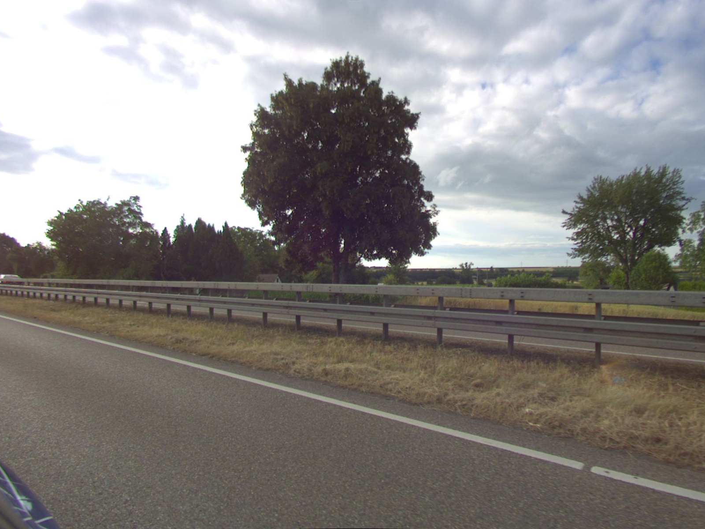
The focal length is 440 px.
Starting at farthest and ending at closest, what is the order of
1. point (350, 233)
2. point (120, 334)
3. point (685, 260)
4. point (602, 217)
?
point (685, 260) > point (602, 217) > point (350, 233) > point (120, 334)

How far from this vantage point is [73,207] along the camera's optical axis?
54944mm

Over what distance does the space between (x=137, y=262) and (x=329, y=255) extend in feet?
84.2

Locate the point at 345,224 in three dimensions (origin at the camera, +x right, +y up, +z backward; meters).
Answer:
(-0.37, 2.00, -22.63)

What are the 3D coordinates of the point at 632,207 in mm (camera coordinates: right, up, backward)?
(31020, 6092, -48346)

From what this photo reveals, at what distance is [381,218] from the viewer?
2278 cm

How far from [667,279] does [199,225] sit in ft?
156

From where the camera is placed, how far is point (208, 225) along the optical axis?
50.5 m

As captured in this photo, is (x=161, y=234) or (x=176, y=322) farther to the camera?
(x=161, y=234)

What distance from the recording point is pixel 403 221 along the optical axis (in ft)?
74.9

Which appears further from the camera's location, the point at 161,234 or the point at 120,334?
the point at 161,234

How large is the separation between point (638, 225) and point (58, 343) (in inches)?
2323

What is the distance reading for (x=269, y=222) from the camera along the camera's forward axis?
28.0m

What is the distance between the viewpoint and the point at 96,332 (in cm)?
1080

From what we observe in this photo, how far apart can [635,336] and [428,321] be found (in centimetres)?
320

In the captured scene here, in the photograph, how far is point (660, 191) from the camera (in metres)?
48.3

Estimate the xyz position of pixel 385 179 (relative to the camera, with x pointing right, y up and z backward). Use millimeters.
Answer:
(2072, 5160, -27505)

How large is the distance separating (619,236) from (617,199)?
710cm

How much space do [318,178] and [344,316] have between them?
1406 cm

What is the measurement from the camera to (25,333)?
36.0ft

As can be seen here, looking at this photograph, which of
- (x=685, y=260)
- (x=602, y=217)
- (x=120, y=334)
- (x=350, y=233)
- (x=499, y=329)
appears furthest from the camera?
(x=685, y=260)

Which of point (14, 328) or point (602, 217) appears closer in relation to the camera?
point (14, 328)

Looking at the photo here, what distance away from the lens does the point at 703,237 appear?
2284 inches
